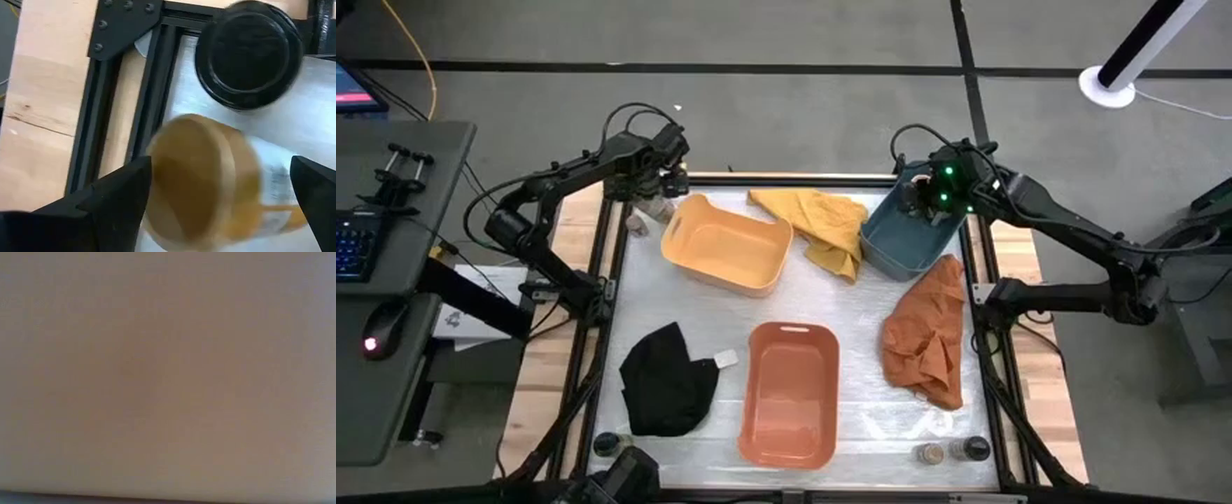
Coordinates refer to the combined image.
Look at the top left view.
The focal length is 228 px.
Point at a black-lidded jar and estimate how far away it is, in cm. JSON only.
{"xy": [250, 52], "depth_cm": 9.2}
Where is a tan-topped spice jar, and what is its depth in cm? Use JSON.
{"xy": [201, 183], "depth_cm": 9.6}
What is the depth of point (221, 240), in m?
0.095
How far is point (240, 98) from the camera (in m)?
0.094
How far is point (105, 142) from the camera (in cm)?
22.4
